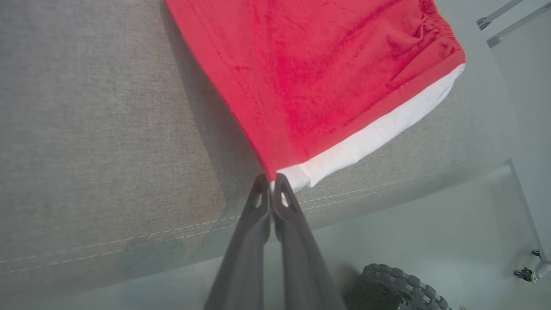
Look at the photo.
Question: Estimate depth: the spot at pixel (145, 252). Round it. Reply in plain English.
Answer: Approximately 12 cm.

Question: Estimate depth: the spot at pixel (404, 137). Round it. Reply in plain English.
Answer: Approximately 23 cm.

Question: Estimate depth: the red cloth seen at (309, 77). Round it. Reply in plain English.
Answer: Approximately 17 cm.

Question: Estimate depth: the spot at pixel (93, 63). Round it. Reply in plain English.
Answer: Approximately 12 cm.

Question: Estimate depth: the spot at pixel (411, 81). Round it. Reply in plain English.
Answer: Approximately 20 cm.

